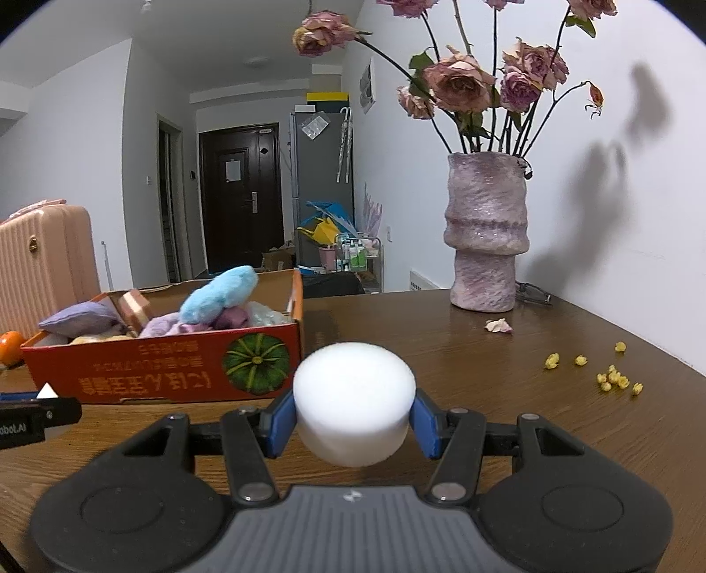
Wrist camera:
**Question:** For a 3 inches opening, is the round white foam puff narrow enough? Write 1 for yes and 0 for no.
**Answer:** 1

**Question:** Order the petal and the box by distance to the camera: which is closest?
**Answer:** box

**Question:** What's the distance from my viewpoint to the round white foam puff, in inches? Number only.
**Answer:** 4.9

